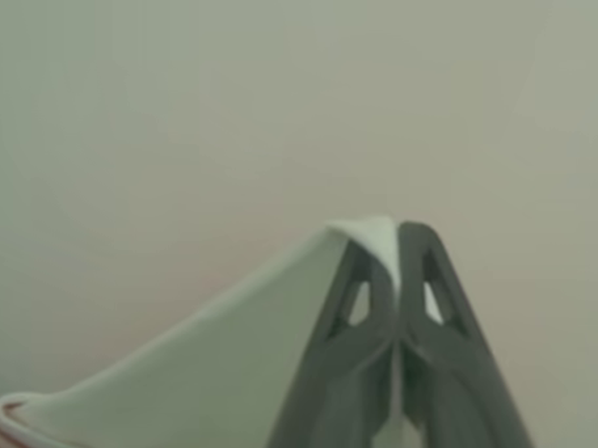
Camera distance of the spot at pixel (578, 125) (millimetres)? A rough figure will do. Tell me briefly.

It's roughly 400mm from the lens.

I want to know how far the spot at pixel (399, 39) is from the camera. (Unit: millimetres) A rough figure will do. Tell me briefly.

358mm or so.

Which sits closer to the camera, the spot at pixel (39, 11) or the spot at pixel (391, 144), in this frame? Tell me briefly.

It's the spot at pixel (39, 11).

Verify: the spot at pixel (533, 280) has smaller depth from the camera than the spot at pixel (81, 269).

no

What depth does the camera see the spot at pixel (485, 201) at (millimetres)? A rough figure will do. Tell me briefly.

Looks like 410mm.

